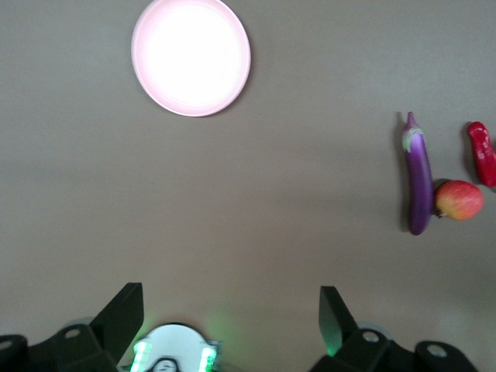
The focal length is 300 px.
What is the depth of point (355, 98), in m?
0.56
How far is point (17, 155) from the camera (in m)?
0.58
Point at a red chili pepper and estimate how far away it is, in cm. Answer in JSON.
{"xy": [483, 150], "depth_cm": 56.4}
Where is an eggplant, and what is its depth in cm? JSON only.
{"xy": [421, 211], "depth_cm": 59.5}
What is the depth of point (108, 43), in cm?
52.1
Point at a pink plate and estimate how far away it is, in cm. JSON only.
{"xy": [191, 58], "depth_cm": 52.5}
